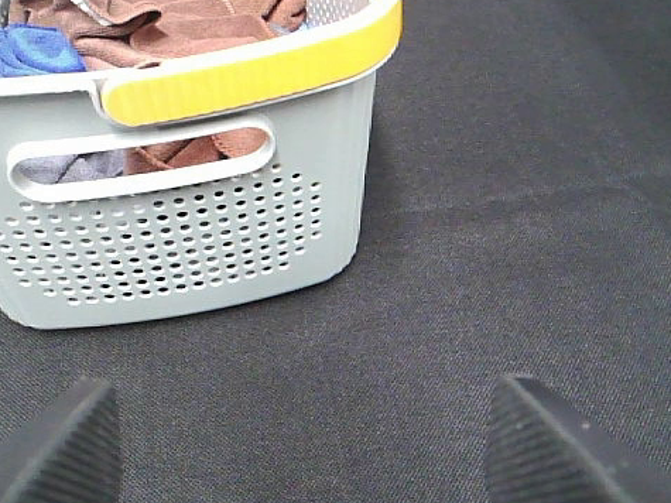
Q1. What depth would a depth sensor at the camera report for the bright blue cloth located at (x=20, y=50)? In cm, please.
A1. 47.1 cm.

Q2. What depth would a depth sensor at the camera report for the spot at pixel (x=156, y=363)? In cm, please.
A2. 40.8 cm.

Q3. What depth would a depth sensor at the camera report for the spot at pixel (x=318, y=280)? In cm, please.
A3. 43.7 cm.

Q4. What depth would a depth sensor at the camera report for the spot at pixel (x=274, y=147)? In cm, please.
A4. 33.1 cm.

